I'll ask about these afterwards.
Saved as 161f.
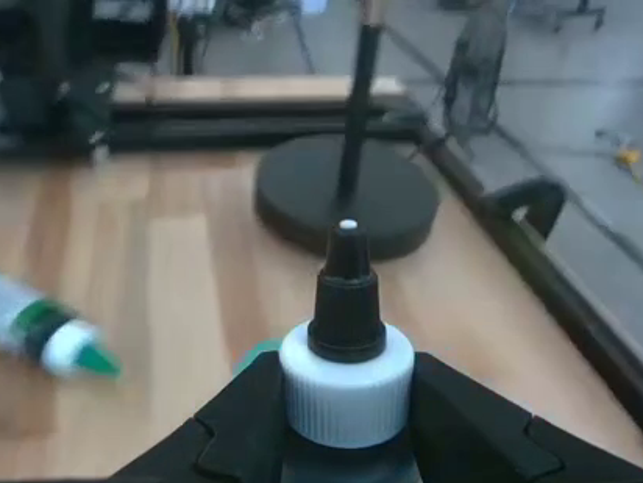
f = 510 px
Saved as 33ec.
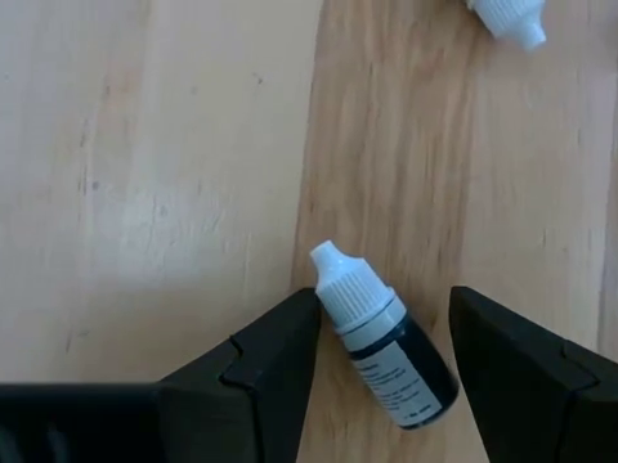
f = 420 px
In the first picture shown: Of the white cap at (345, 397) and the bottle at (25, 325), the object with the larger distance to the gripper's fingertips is the bottle.
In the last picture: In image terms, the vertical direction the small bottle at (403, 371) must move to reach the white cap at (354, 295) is up.
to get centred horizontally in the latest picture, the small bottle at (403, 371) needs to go left.
